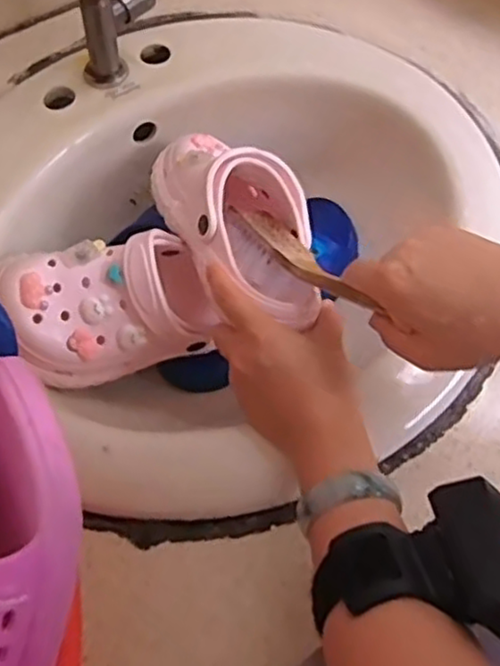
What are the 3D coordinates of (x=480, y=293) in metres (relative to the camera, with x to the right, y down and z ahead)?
(0.114, -0.023, 0.354)

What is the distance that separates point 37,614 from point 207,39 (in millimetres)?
525

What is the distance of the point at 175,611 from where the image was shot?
1.456ft

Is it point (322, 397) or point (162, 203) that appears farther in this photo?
point (162, 203)

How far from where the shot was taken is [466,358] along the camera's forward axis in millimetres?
371

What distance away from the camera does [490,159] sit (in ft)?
1.913

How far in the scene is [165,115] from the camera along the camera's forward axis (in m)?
0.604

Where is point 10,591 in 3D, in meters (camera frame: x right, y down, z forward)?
(-0.087, 0.090, 0.259)

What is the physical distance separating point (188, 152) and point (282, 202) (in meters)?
0.097

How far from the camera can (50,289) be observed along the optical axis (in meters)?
0.473

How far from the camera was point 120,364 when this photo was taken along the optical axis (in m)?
0.509

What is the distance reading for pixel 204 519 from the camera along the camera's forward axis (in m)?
0.458

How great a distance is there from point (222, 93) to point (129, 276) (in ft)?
0.770

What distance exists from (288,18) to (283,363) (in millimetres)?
401

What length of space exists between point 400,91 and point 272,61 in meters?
0.121

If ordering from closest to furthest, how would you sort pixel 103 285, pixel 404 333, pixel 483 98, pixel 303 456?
pixel 404 333
pixel 303 456
pixel 103 285
pixel 483 98

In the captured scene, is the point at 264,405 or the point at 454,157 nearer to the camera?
the point at 264,405

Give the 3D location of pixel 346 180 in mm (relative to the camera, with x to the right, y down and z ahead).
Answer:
(91, -146, 634)

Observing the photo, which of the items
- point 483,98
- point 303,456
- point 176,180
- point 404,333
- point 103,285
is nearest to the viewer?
point 404,333

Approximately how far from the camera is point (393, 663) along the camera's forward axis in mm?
318

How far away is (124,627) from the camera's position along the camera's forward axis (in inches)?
17.27

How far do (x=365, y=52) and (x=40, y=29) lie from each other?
0.331 m

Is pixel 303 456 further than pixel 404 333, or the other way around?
pixel 303 456
